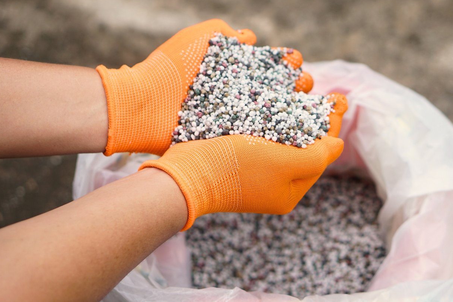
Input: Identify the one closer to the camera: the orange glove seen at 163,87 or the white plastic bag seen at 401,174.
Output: the orange glove
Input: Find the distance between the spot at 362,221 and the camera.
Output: approx. 57 centimeters
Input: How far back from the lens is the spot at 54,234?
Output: approx. 32 centimeters
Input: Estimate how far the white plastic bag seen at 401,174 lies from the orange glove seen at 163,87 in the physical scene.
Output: approx. 24 centimeters
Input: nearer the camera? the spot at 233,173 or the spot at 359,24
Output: the spot at 233,173
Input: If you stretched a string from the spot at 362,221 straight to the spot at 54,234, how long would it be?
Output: approx. 34 centimeters
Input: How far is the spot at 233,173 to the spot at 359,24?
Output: approx. 41 centimeters
